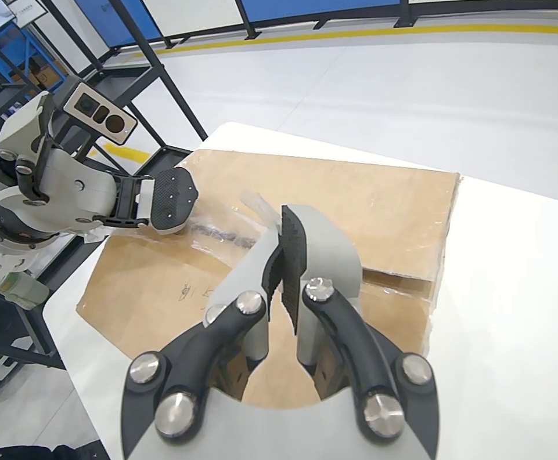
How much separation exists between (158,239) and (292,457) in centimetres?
26.9

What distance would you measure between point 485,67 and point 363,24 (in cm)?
105.9

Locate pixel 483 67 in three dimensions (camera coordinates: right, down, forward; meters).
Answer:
(1.050, -0.824, 1.318)

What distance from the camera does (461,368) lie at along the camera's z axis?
0.936 feet

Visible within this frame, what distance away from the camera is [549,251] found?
12.11 inches

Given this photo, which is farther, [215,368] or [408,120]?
[408,120]

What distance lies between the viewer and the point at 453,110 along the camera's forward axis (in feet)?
4.042

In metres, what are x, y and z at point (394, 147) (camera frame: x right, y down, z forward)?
(0.509, -0.352, 1.230)

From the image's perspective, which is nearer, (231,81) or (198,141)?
(198,141)

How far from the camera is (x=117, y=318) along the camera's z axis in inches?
10.52

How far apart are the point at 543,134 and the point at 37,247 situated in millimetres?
1532

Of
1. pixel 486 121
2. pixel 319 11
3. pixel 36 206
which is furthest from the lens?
pixel 319 11

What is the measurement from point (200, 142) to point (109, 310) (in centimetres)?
162.7

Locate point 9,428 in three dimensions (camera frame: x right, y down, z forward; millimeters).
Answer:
(-1076, 793, 1102)

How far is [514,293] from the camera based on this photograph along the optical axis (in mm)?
300

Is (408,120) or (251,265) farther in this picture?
(408,120)

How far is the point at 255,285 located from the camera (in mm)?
94

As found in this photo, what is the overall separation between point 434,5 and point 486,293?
2160 millimetres

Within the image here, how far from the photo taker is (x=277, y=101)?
1.745m

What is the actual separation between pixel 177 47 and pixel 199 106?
1635 mm

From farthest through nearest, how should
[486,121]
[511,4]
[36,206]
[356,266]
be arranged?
1. [511,4]
2. [486,121]
3. [36,206]
4. [356,266]

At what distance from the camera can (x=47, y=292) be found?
0.904m

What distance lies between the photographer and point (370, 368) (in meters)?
0.063
